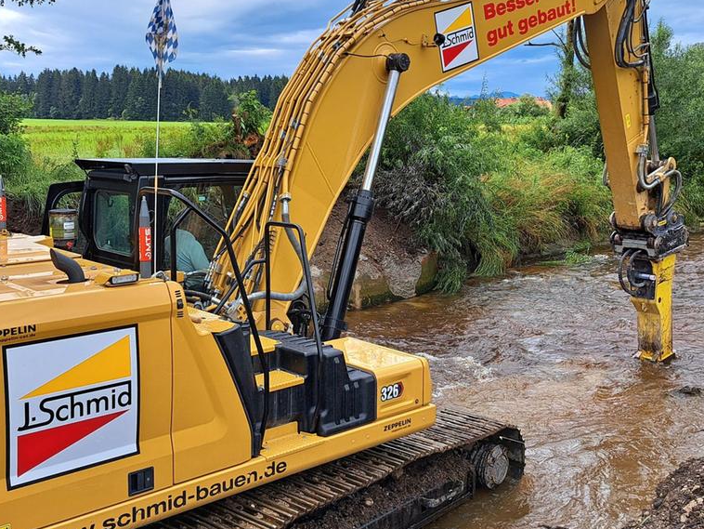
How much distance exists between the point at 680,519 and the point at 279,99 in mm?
3254

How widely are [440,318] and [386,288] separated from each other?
1267mm

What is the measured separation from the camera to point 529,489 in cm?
552

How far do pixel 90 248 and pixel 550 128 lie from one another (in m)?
17.5

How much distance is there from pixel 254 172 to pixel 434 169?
26.9 ft

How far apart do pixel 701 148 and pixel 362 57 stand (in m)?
15.7

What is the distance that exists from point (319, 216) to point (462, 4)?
1.90 m

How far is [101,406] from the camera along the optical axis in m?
3.11

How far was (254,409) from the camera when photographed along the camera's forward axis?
3.83 meters

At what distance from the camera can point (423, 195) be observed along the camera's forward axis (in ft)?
39.8

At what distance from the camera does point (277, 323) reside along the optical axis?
15.3 ft

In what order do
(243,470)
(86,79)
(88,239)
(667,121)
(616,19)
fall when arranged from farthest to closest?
(86,79)
(667,121)
(616,19)
(88,239)
(243,470)

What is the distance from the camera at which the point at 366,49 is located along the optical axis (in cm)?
476

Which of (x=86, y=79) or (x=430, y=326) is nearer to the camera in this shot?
(x=430, y=326)

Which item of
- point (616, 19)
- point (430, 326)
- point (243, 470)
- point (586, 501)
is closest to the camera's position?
point (243, 470)

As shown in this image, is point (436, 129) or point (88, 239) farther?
point (436, 129)

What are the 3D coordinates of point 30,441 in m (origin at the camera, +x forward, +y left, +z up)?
(2.93, 1.25, -0.69)

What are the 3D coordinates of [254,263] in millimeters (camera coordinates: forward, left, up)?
(4388, 568, 7)

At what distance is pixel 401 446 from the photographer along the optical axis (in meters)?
4.76

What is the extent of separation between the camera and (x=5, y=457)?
2861 mm

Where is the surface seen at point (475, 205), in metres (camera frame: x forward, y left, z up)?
(12.78, -2.03, 0.97)

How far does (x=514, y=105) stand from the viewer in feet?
74.2
